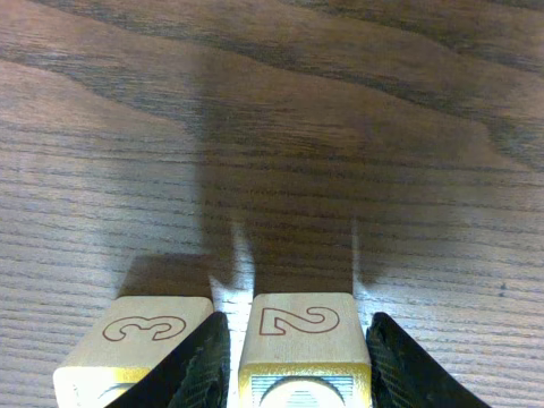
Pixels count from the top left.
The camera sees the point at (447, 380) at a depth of 2 inches.
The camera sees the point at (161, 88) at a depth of 4 inches.
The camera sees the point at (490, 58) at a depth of 3 inches.
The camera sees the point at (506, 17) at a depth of 3 inches.
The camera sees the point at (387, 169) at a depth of 4 inches.
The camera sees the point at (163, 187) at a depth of 4 inches.
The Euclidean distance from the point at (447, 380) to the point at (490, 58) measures 3 inches.
